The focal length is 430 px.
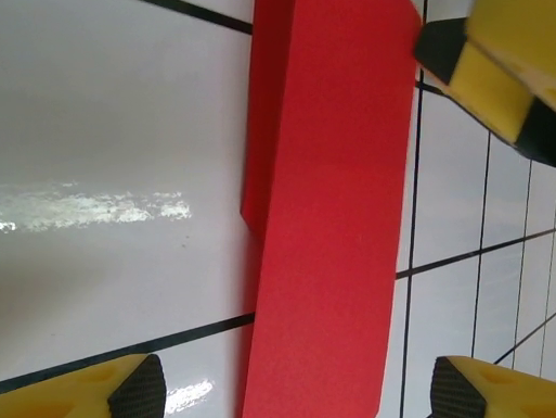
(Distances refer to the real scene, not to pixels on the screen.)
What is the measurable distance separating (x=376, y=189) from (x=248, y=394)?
9.9cm

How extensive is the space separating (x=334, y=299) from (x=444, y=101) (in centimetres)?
14.0

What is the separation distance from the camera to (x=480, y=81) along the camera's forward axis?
18.1cm

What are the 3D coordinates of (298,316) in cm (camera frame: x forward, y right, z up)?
(16.4, 0.8, -4.1)

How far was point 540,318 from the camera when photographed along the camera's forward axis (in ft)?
1.417

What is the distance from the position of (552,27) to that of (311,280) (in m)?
0.112

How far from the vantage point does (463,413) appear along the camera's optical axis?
7.6 cm

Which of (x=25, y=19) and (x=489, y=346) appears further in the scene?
(x=489, y=346)

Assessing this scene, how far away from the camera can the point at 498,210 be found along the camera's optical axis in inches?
12.51

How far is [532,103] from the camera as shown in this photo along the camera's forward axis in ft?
0.592

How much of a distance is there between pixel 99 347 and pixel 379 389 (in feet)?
0.493

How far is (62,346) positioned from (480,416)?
0.099 meters

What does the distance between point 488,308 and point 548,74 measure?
11.09 inches

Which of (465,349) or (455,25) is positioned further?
(465,349)

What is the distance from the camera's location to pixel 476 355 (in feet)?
1.028

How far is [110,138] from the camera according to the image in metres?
0.115

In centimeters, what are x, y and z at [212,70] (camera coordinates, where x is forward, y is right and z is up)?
(13.6, -2.0, 4.3)

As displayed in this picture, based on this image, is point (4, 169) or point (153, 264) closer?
point (4, 169)

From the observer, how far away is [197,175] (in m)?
0.135

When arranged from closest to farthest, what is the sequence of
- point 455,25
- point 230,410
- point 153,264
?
point 153,264
point 230,410
point 455,25

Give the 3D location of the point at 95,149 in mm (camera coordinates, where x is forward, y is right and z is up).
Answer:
(113, -47, 15)

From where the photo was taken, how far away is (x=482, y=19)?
0.095 m

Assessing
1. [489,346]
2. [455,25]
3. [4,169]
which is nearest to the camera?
[4,169]
